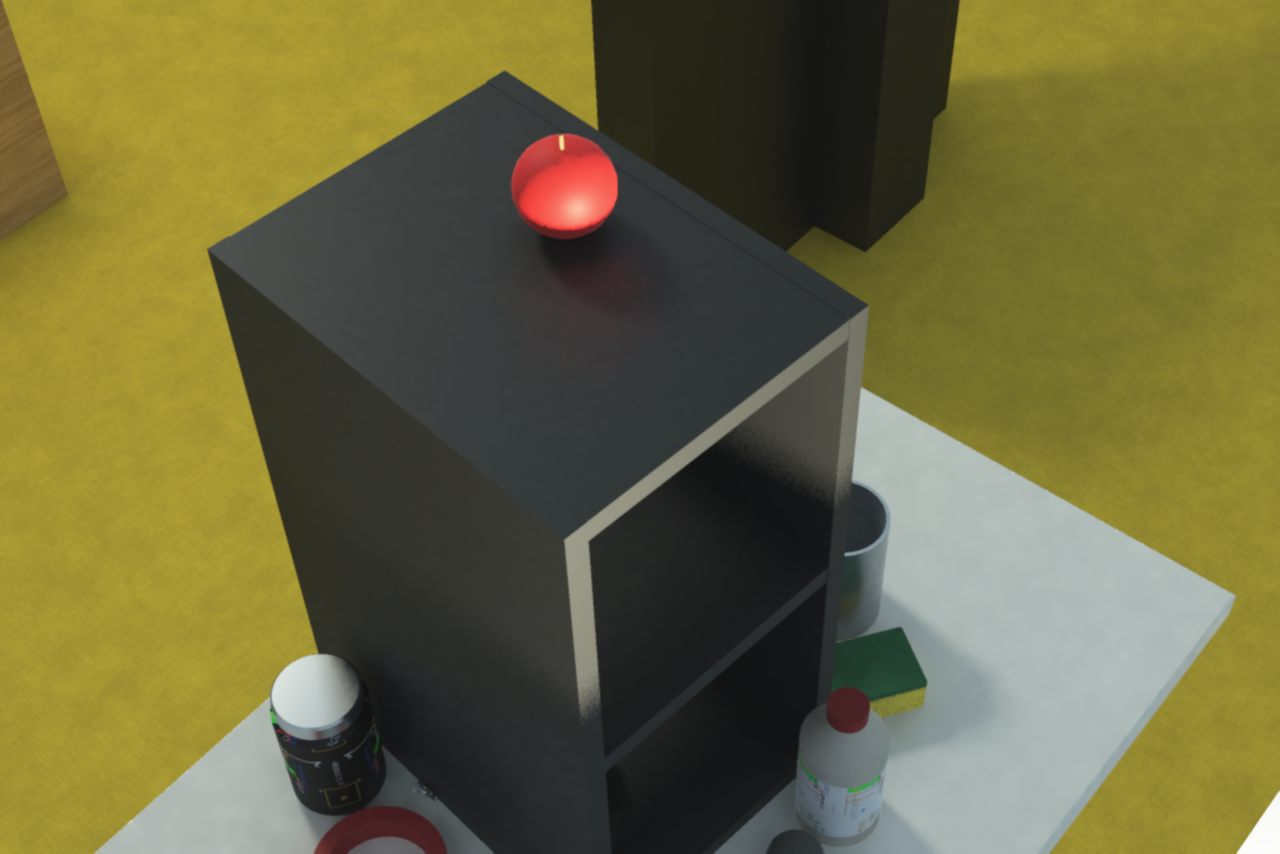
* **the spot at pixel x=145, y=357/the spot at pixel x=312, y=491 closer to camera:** The spot at pixel x=312, y=491.
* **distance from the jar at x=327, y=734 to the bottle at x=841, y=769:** 0.36 m.
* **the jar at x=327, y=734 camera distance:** 1.30 m.
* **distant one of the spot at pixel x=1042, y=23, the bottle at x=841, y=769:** The spot at pixel x=1042, y=23.
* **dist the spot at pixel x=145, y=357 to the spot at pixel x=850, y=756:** 1.66 m.
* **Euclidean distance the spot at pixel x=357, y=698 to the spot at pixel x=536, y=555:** 0.38 m.
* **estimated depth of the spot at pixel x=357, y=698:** 1.31 m.
